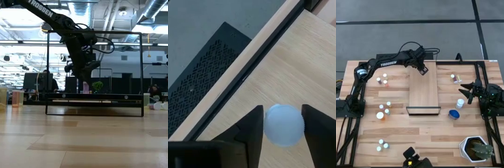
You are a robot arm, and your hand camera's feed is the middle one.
Question: How long is a straight line from the fingertips to the white cap at 284,125?
a: 0.027 m b: 0.043 m c: 0.017 m
Answer: c

